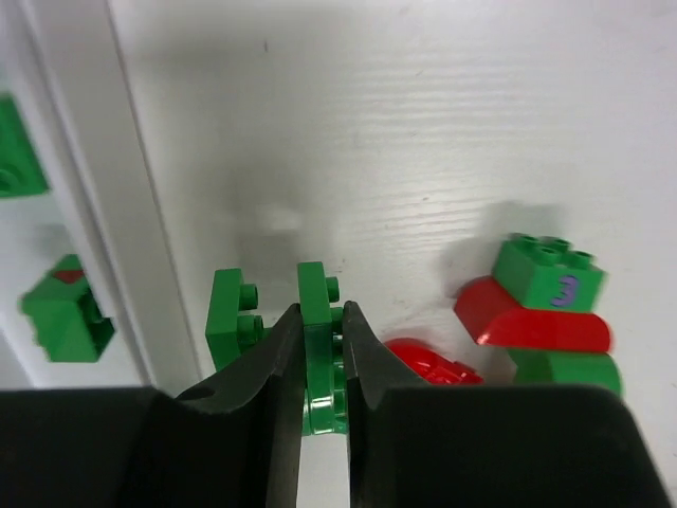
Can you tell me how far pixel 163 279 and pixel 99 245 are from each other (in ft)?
0.156

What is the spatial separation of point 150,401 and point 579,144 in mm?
189

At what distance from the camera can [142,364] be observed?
0.162m

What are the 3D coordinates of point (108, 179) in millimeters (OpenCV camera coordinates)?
(-76, -25, 136)

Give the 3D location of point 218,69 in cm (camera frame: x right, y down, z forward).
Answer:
(-4.4, -6.8, 15.0)

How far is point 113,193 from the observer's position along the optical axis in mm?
140

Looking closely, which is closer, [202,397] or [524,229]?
[202,397]

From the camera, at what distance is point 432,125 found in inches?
6.50

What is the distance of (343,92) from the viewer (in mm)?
156

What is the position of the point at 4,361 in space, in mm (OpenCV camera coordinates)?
(-164, 51, 201)

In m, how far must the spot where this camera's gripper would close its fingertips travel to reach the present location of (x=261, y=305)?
0.065

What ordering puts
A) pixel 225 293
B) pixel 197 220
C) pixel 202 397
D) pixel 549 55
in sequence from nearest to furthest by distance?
pixel 202 397 < pixel 225 293 < pixel 549 55 < pixel 197 220

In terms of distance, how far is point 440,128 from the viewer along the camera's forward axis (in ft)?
0.545

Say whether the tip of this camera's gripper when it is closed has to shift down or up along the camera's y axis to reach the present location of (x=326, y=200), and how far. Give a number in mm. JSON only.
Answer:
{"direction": "up", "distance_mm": 43}

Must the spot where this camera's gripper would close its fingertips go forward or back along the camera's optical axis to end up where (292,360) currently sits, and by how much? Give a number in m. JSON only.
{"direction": "back", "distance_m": 0.053}

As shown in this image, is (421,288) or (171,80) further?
(421,288)

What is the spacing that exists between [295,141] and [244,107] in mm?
23

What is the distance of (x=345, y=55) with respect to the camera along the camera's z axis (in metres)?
0.150

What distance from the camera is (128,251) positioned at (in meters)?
0.148

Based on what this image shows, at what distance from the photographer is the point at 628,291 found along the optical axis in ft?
0.707

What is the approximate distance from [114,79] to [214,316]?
90mm

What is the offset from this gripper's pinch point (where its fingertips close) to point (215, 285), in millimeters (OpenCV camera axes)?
(-36, -10, -11)

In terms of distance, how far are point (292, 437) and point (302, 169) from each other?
0.108 metres

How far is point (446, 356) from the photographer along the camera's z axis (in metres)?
0.230

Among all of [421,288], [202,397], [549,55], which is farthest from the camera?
[421,288]

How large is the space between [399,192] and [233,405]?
5.25 inches
